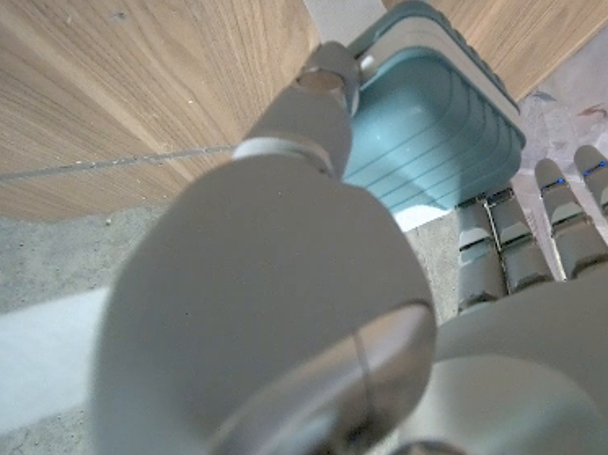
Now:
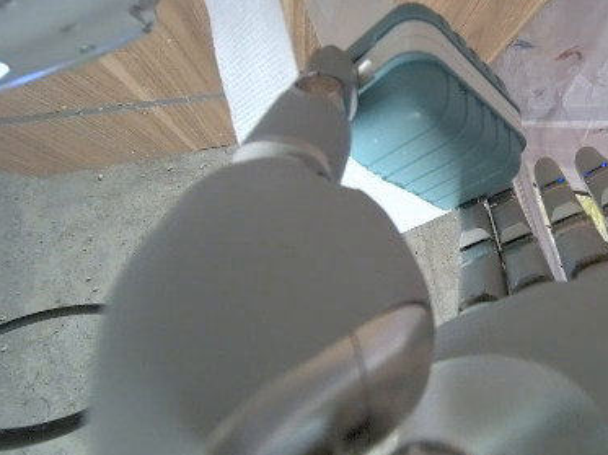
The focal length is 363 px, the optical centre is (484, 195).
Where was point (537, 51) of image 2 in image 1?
[558, 104]
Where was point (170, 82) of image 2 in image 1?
[188, 137]
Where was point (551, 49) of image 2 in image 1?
[574, 104]
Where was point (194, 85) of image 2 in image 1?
[212, 139]
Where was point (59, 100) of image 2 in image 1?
[74, 156]
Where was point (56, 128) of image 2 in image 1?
[68, 180]
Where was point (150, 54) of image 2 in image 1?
[171, 114]
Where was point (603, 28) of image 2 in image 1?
out of view
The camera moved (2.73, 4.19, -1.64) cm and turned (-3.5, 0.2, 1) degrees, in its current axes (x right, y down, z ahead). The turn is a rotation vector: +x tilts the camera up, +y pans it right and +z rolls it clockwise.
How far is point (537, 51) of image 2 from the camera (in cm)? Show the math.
Match in image 1: (558, 104)
Lens distortion: small, but non-square pixels can throw off triangulation
Estimated depth: about 57.4 cm
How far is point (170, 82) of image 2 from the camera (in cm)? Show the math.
Match in image 1: (188, 137)
Lens distortion: small, but non-square pixels can throw off triangulation
Estimated depth: about 43.5 cm
